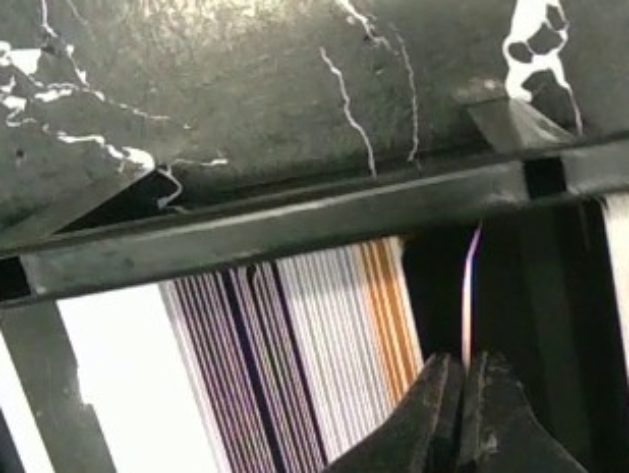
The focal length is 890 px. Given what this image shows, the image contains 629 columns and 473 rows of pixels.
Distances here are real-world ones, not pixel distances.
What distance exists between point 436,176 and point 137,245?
48mm

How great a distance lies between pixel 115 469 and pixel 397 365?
0.062 metres

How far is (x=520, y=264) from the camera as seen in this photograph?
0.175m

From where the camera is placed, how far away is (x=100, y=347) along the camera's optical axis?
184mm

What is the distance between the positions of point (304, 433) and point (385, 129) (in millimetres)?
77

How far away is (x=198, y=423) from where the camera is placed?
0.625 ft

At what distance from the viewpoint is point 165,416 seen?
0.190 meters

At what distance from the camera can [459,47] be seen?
8.45 inches

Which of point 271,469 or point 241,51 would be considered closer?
point 271,469

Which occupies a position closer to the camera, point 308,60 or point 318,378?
point 318,378

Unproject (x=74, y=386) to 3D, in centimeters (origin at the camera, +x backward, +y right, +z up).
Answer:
(-18.6, -4.6, -3.0)

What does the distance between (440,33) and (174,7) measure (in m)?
0.062

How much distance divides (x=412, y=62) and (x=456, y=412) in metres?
0.124

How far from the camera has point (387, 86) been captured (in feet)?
0.717

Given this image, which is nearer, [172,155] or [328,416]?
[328,416]

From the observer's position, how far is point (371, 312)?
0.600 ft

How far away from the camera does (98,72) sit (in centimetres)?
22.4

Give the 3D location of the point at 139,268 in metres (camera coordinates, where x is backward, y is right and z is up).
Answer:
(-0.147, -0.026, -0.005)

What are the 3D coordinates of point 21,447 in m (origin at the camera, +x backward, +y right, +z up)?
(-0.189, -0.056, -0.042)

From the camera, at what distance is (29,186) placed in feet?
0.762

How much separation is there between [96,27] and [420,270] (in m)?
0.099
